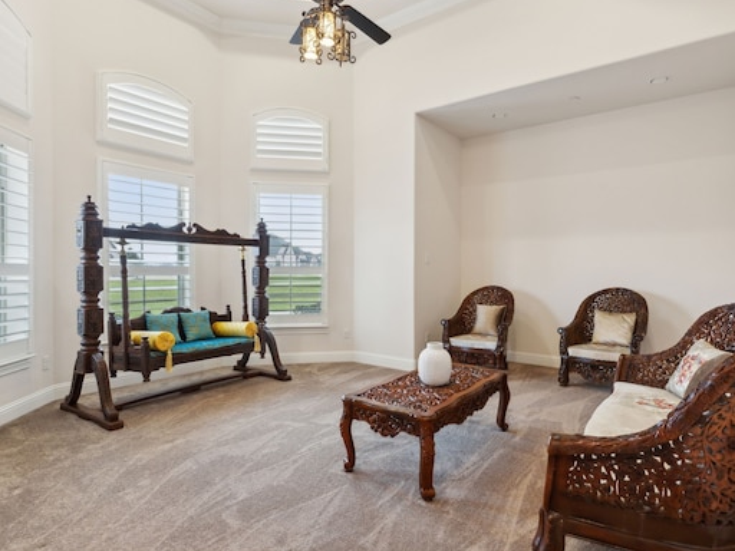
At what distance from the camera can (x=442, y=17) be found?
4.67m

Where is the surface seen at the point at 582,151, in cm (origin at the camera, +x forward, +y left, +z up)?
(484, -253, 146)

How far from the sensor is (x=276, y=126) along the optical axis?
17.8 feet

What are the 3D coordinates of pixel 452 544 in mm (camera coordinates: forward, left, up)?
(1914, -390, -1218)

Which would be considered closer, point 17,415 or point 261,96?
point 17,415

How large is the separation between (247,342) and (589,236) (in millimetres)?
3992

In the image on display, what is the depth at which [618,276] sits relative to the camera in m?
4.62

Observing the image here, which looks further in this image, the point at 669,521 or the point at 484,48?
the point at 484,48

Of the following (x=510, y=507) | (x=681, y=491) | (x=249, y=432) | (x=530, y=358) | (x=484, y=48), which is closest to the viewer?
(x=681, y=491)

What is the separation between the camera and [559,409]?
3.62 meters

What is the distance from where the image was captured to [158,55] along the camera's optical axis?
4828 mm

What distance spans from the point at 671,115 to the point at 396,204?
3.09 metres

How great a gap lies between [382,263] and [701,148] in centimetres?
361

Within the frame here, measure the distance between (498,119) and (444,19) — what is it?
125 centimetres

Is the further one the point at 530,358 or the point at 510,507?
the point at 530,358

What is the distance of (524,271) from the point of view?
5278 mm

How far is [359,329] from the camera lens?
555cm

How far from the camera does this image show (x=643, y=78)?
3.82 metres

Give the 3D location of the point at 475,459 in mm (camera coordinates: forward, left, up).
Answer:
(2718, -705, -1191)

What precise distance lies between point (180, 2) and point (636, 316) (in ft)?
19.7

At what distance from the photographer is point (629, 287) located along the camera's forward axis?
455 centimetres

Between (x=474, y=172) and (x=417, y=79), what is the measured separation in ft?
4.76

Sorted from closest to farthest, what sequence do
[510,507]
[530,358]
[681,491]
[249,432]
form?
[681,491] → [510,507] → [249,432] → [530,358]
